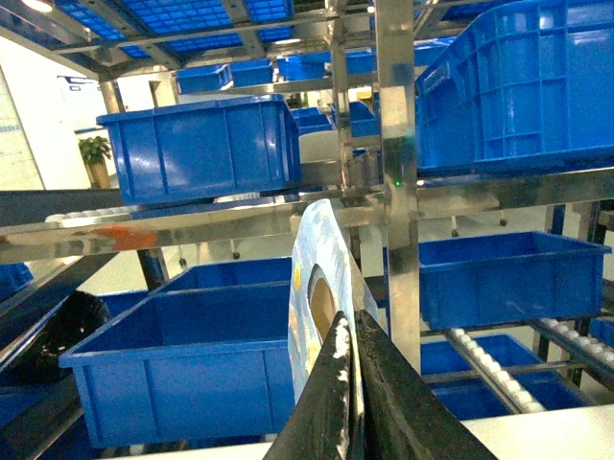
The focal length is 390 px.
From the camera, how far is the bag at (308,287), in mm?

152 mm

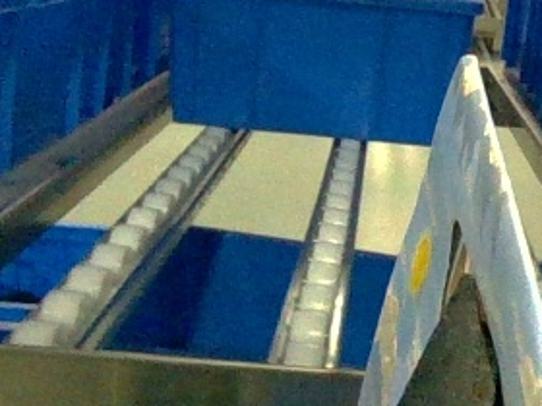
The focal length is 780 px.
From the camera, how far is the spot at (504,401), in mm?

78 mm

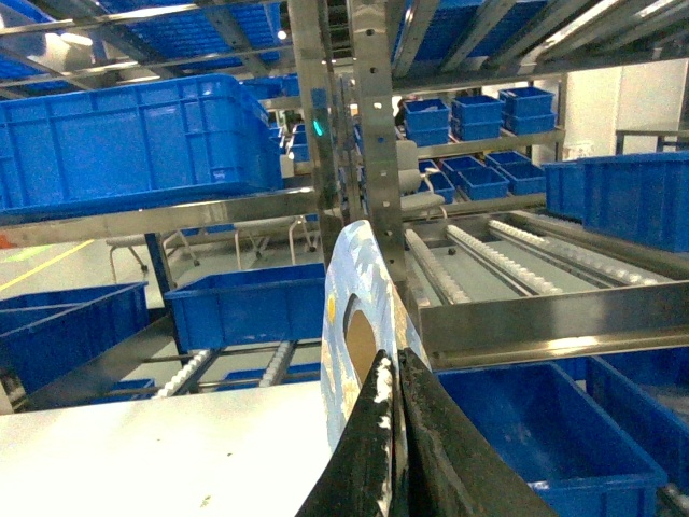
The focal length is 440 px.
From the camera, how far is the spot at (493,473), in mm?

64 mm

